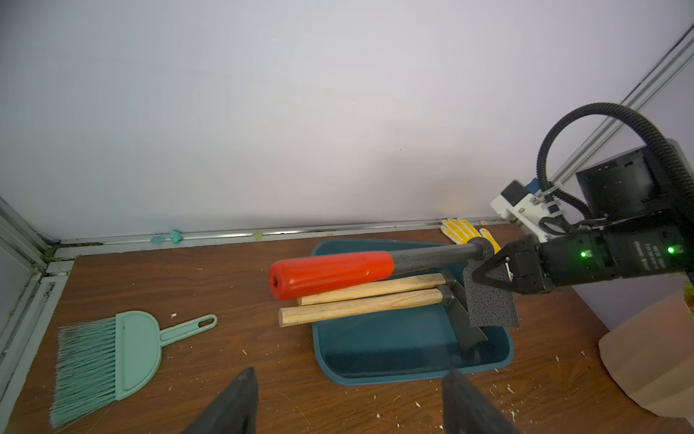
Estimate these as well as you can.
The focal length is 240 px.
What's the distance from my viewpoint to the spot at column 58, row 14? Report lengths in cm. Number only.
24.5
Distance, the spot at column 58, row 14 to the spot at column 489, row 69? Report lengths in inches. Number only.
22.3
